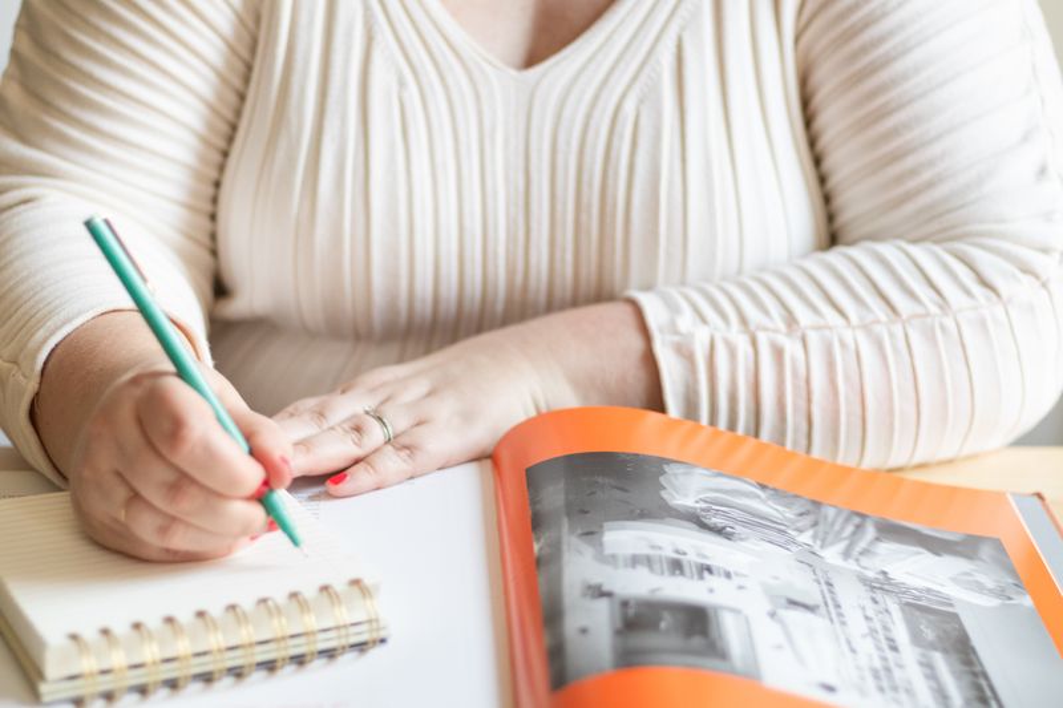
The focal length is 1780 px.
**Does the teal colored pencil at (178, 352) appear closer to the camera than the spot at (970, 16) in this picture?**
yes

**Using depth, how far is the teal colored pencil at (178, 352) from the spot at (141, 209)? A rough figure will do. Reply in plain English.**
31 cm

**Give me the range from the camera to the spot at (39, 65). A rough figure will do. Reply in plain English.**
Around 95 cm.

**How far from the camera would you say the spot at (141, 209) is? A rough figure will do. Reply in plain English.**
About 96 cm.

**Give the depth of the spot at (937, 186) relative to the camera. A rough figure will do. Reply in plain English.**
Close to 95 cm.

